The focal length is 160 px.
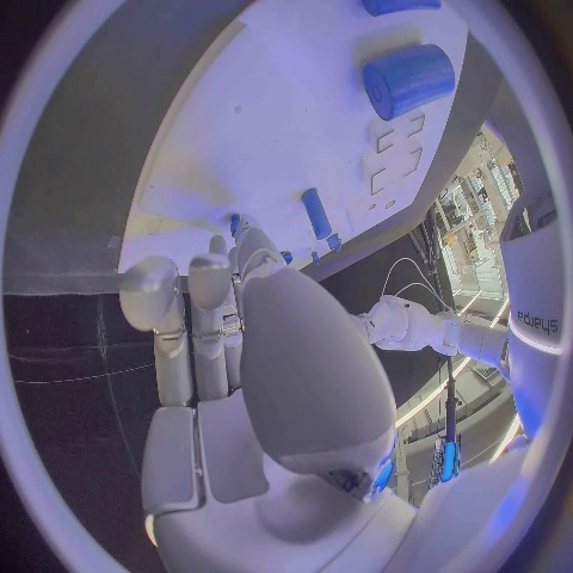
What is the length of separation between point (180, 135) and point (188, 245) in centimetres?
11.6

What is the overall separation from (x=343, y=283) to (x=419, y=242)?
0.437 meters

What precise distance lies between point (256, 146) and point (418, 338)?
0.478 m

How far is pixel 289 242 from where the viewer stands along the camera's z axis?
262 millimetres

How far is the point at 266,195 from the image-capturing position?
147mm

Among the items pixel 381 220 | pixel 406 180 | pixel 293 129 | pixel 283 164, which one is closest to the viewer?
pixel 293 129

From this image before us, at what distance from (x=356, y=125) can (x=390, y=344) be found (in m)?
0.382

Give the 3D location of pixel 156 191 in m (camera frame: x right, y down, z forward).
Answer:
(-0.092, -0.056, 0.090)

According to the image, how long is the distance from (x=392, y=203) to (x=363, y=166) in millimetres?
146

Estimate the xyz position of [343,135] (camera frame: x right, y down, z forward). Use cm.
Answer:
(5.2, -10.1, 10.6)

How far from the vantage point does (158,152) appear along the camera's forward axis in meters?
0.067

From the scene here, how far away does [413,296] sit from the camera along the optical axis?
629 millimetres

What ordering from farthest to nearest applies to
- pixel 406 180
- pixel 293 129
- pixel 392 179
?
pixel 406 180 → pixel 392 179 → pixel 293 129

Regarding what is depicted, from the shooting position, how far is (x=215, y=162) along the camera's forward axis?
0.096 meters

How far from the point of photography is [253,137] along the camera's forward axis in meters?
0.091

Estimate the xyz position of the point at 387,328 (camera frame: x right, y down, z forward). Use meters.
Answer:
(0.238, 0.077, 0.311)

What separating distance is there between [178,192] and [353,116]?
14.4cm

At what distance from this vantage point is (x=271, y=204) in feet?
0.534

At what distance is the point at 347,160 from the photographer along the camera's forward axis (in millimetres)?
134

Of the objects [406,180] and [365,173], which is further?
[406,180]

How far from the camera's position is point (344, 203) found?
203mm

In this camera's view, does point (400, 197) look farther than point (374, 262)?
No

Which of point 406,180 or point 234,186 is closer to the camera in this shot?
point 234,186
